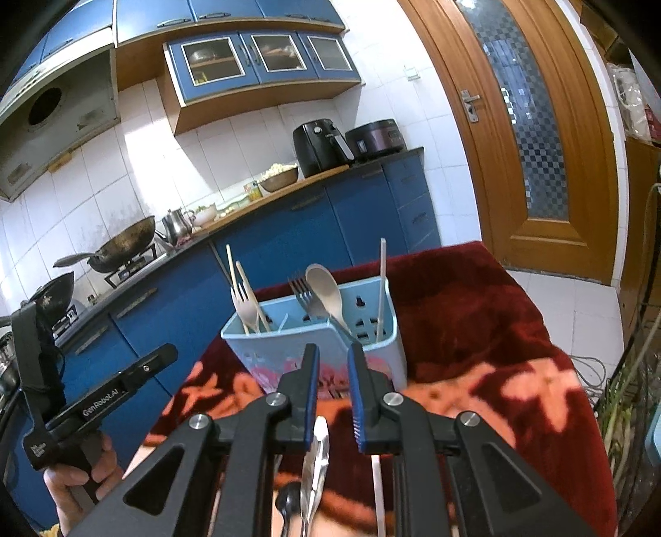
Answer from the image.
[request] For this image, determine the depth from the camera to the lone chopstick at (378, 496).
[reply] That's 14.8 cm.
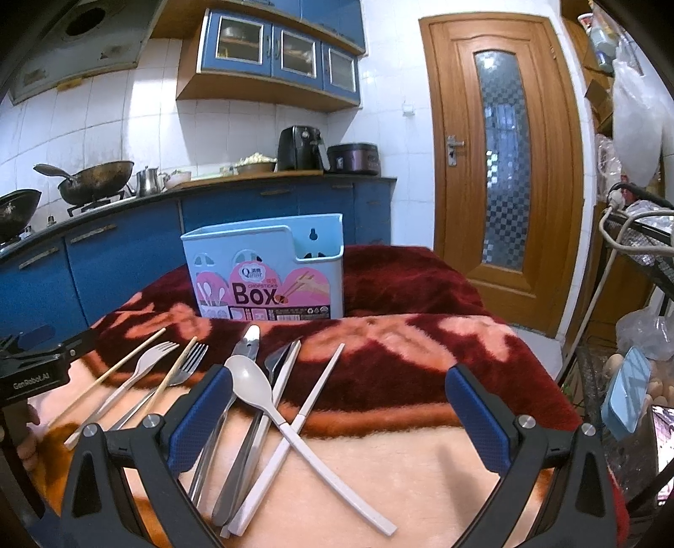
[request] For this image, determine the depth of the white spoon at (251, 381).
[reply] That's 17.3 cm.
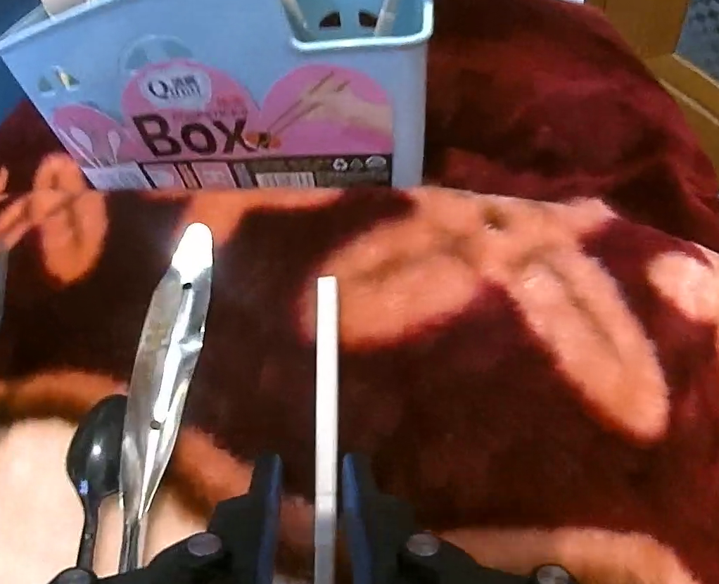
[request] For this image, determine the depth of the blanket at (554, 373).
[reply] That's 13.2 cm.
